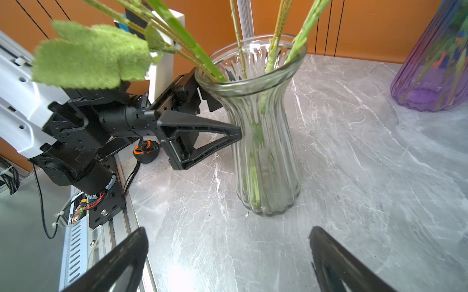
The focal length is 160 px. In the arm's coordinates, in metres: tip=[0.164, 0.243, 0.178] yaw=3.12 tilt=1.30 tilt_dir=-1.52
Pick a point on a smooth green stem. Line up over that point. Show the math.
Smooth green stem: at (239, 46)
Where the gripper would land: (261, 286)
Error right in the picture ≈ 0.028 m, ignoring height (the point only appears left of the landing spot because of the viewpoint)
Error up in the picture ≈ 0.158 m
Picture right, in the arm's axes = (cos(yaw), sin(yaw)) = (cos(3.12), sin(3.12)) = (-1.000, 0.022)
Picture up, in the arm's axes = (-sin(yaw), cos(yaw)) = (-0.022, -1.000)
Move = error right × picture right + error up × picture up = 0.028 × (-1.000, 0.022) + 0.158 × (-0.022, -1.000) = (-0.031, -0.157) m
Goal = tip + move = (0.164, 0.243) + (-0.031, -0.157) = (0.133, 0.086) m
Distance to move = √((-0.031)² + (-0.157)²) = 0.160 m
Lined up before moving (within 0.02 m)? 0.160 ≥ 0.02, so no
